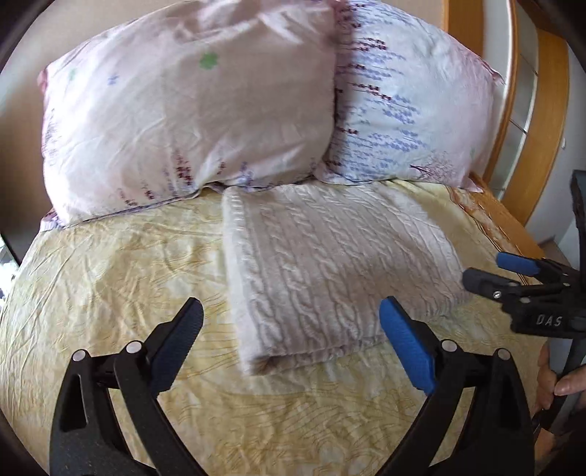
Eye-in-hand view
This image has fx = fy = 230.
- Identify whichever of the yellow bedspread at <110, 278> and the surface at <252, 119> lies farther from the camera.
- the surface at <252, 119>
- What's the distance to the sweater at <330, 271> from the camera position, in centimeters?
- 17.0 cm
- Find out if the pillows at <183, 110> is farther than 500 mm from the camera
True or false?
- false
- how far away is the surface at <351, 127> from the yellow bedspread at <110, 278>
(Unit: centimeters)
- 43.5 cm
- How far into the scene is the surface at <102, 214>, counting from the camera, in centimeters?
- 27.6 cm
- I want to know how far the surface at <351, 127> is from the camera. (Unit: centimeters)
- 35.5 cm
